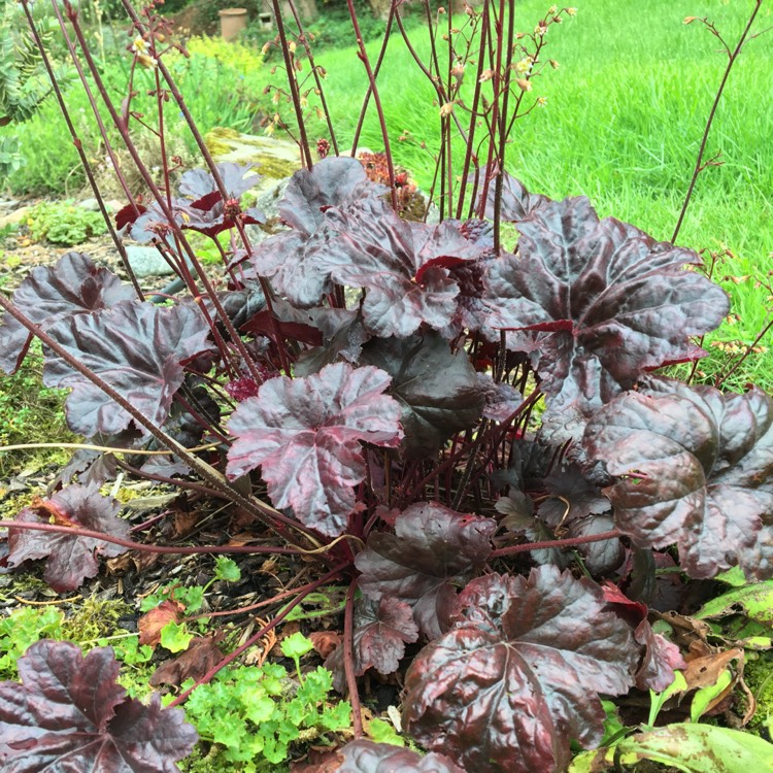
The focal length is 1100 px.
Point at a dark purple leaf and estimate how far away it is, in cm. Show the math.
Location: (599, 302)
Opposite edges: (490, 265), (712, 329)
Size in pixels = sqrt((712 - 490)**2 + (329 - 265)**2) = 231 px
True size ~ 12.9 cm
Distance from the camera = focal length * true size / size in pixels = 1100 * 12.9 / 231 = 61.4 cm
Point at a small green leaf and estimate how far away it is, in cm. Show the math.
Location: (708, 696)
Opposite edges: (690, 719), (729, 671)
Size in pixels = sqrt((729 - 690)**2 + (719 - 671)**2) = 62 px
True size ~ 3.4 cm
Distance from the camera = focal length * true size / size in pixels = 1100 * 3.4 / 62 = 60.3 cm
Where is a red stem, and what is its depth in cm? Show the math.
Location: (256, 636)
Opposite edges: (167, 706), (344, 564)
Size in pixels = sqrt((344 - 167)**2 + (706 - 564)**2) = 227 px
True size ~ 13.2 cm
Distance from the camera = focal length * true size / size in pixels = 1100 * 13.2 / 227 = 64.0 cm
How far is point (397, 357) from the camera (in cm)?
64.4
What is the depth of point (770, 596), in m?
0.645
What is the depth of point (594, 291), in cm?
61.6
